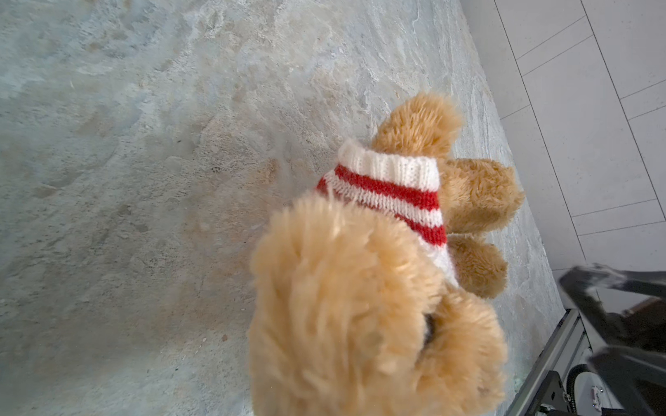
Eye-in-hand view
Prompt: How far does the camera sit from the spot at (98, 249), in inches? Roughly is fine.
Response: 6 in

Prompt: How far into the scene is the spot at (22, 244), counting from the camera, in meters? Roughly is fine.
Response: 0.14 m

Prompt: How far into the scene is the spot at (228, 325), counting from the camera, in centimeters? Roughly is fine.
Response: 19 cm

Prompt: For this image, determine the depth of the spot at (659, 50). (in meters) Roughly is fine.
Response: 0.44 m

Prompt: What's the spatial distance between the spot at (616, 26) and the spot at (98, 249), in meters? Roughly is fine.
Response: 0.78 m

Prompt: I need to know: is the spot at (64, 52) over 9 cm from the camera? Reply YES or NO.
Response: YES

